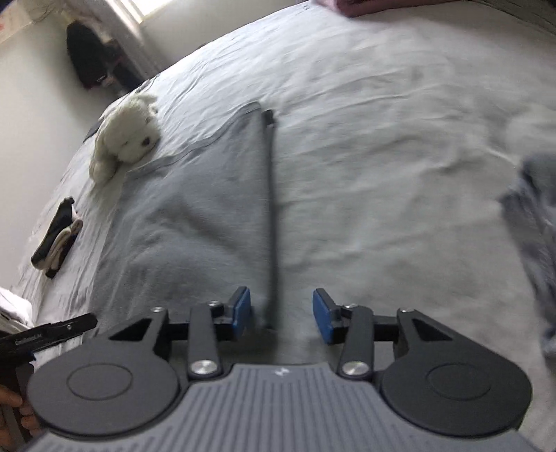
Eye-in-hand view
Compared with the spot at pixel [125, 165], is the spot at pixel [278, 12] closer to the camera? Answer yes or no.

No.

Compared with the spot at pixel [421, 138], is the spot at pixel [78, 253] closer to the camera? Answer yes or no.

No.

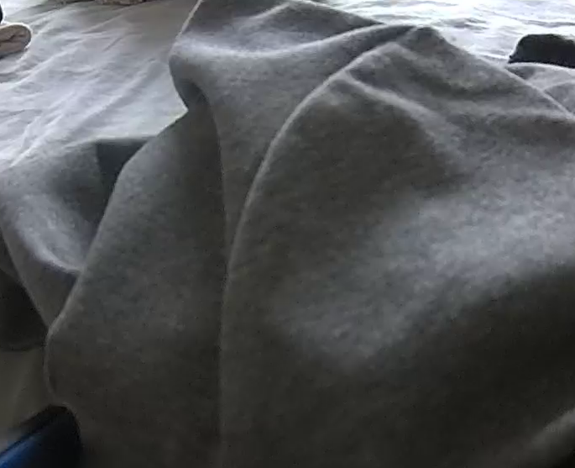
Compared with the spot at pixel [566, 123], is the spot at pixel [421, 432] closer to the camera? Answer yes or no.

Yes.

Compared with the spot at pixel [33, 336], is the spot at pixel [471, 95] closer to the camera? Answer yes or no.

Yes.

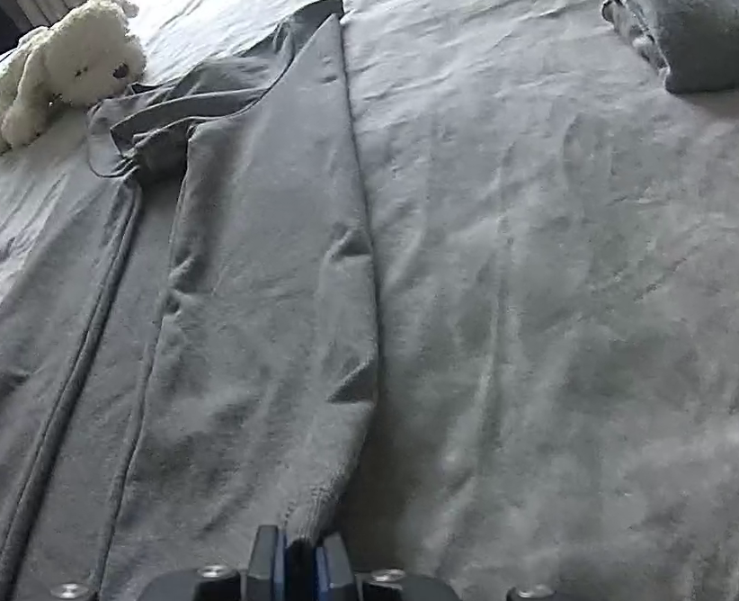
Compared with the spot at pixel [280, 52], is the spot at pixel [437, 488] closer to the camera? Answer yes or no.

Yes.

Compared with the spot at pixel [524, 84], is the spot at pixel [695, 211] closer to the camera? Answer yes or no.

Yes.

